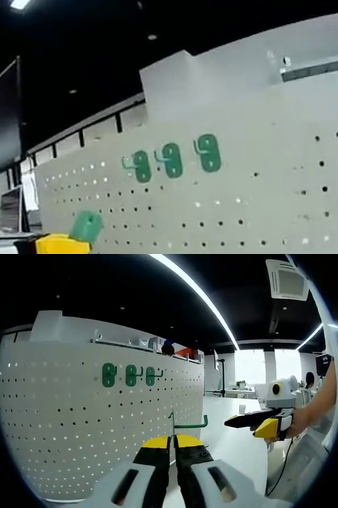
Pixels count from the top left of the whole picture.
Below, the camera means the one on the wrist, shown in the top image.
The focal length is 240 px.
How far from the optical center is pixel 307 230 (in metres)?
0.22

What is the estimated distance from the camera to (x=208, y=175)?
0.947ft

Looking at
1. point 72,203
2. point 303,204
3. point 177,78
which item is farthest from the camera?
point 177,78

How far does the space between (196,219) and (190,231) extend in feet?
0.06

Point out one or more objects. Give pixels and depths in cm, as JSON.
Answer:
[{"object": "green hook", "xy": [87, 226], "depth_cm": 19.6}]

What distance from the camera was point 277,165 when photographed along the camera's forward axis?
248mm

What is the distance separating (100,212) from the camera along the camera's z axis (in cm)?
37.8

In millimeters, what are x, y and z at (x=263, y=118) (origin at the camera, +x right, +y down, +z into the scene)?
(106, -14, 261)

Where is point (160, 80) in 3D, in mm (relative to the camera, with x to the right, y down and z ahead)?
(-87, -614, 3181)

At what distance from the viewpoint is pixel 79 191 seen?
1.333ft

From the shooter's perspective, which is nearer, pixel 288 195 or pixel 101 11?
pixel 288 195

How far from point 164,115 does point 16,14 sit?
2077mm

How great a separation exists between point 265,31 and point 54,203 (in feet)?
9.66

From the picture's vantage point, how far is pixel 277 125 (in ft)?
0.83

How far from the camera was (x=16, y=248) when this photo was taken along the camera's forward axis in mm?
157

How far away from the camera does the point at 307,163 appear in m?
0.23

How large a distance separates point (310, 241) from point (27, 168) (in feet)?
20.03

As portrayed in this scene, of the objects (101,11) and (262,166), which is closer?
(262,166)
